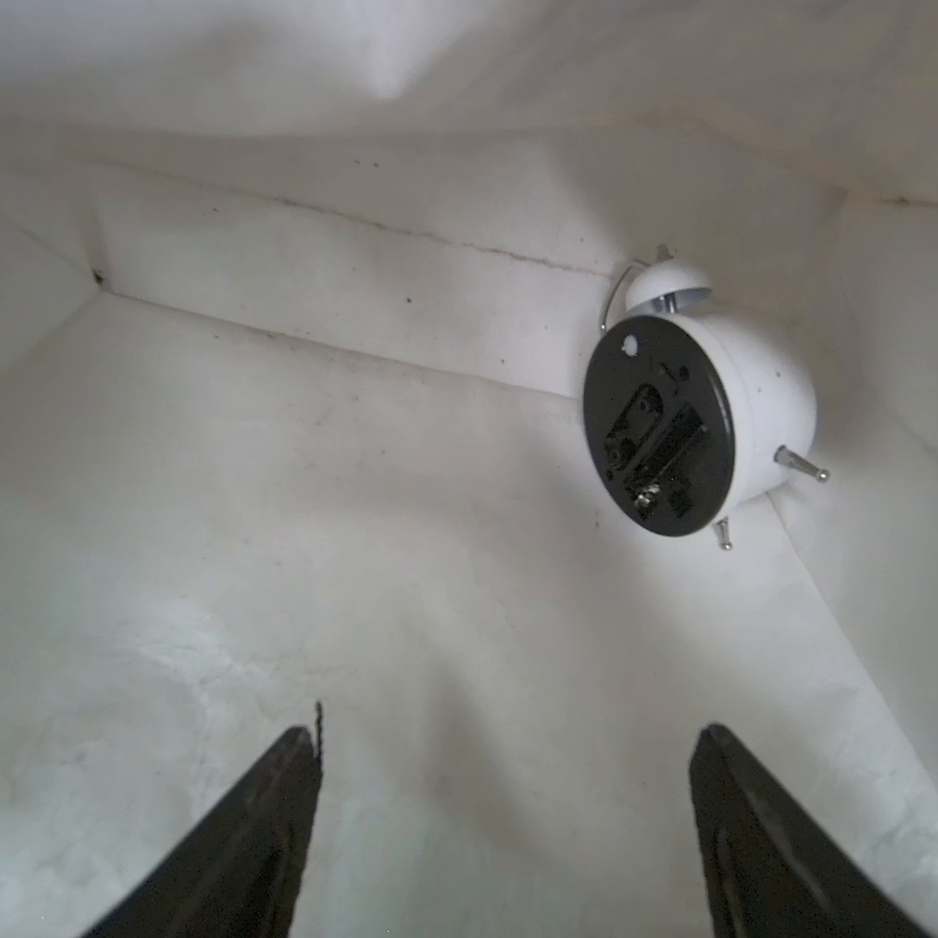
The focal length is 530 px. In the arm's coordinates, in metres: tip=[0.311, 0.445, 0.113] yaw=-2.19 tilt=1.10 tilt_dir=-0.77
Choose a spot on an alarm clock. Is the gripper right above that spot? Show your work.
Alarm clock: at (689, 423)
Where the gripper would land: (438, 800)
Offset right in the image ~ 0.069 m
Offset up in the image ~ 0.103 m
Image right, in the arm's axes = (cos(yaw), sin(yaw)) = (cos(-2.19), sin(-2.19)) = (-0.580, -0.814)
Image up, in the arm's axes = (-sin(yaw), cos(yaw)) = (0.814, -0.580)
Move = offset right * image right + offset up * image up = 0.069 * (-0.580, -0.814) + 0.103 * (0.814, -0.580) = (0.044, -0.116) m
Target = tip + move = (0.311, 0.445) + (0.044, -0.116) = (0.355, 0.329) m
Length of the move = sqrt(0.044**2 + (-0.116)**2) = 0.124 m
Lined up (within 0.02 m)? 0.124 >= 0.02, so no
